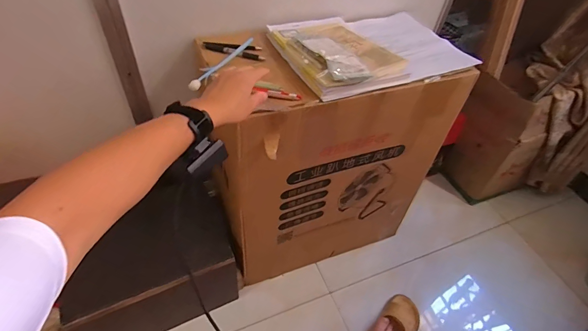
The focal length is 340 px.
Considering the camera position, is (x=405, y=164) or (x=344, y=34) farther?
(x=405, y=164)

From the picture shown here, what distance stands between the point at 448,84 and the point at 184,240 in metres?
0.820

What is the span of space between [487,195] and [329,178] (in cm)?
90.6

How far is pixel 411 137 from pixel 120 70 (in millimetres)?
724

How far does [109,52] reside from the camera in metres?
0.755

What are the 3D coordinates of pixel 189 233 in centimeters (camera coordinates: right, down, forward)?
(-31.1, 20.1, 101.0)

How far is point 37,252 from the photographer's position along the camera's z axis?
0.239 meters

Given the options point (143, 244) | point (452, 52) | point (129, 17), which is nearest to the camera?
point (129, 17)

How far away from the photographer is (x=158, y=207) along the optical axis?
96.3 centimetres

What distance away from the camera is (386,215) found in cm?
114.0

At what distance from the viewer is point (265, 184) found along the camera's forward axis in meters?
0.770

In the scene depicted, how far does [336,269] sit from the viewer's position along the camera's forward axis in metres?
1.166

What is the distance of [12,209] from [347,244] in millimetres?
1040

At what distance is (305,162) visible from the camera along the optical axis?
78.2 cm

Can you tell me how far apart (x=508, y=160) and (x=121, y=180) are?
4.360ft

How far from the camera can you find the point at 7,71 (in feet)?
2.137

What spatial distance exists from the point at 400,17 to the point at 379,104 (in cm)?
35.7

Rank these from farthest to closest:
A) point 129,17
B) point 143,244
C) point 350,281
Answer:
point 350,281
point 143,244
point 129,17

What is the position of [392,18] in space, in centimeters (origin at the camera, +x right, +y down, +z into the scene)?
(27.0, -40.3, 93.2)

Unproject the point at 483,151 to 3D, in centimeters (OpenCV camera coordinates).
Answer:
(71.6, -5.3, 128.3)

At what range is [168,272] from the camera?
0.988m

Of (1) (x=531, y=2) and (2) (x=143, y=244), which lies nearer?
(2) (x=143, y=244)

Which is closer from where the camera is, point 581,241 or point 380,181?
point 380,181
